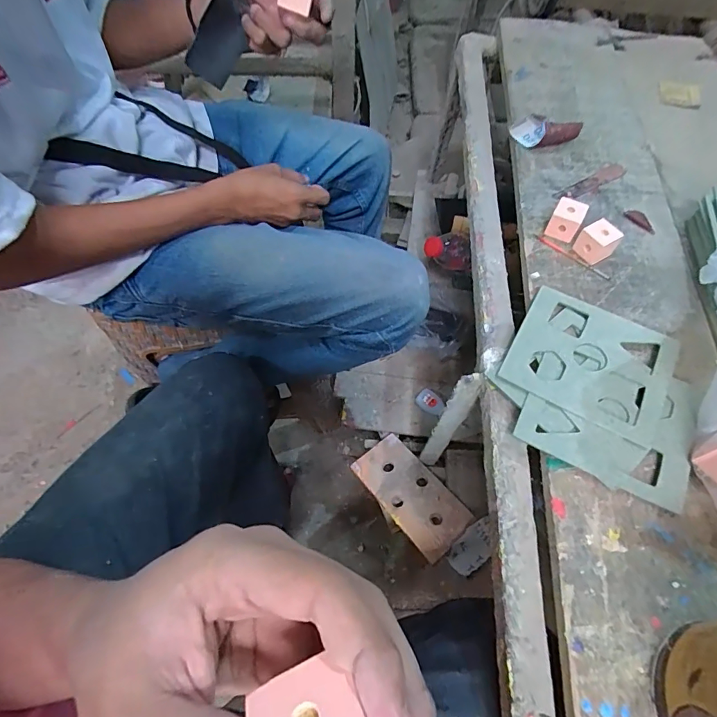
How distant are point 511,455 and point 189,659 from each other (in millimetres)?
314

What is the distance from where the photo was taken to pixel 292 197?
0.503 metres

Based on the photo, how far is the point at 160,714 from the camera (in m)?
0.125

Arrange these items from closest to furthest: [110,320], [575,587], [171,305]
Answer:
[575,587]
[171,305]
[110,320]

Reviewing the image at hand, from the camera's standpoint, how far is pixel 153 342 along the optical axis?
0.632m

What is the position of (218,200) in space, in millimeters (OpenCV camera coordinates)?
(-154, -174, 468)

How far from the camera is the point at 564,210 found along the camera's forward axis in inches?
18.38

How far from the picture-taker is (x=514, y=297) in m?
0.477

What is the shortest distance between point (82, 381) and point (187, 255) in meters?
0.878

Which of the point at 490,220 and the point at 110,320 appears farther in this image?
the point at 110,320

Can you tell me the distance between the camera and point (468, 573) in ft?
1.919

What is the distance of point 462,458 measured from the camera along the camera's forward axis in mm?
677

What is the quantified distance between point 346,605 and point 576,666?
0.896ft

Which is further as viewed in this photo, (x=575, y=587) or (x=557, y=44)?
(x=557, y=44)

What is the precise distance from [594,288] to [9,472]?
4.178 feet

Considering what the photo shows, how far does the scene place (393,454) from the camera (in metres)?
0.690

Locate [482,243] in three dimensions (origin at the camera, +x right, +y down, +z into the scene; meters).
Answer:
(0.149, -0.138, 0.513)

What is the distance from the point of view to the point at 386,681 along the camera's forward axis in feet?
0.349

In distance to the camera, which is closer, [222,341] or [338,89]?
[222,341]

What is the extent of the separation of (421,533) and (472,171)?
1.675 feet

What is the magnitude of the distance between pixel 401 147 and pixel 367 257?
3.568ft

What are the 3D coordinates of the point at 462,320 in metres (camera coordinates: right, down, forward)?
(0.189, -0.070, 0.775)

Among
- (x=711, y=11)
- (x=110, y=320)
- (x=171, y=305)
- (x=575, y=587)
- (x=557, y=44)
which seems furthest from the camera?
(x=711, y=11)
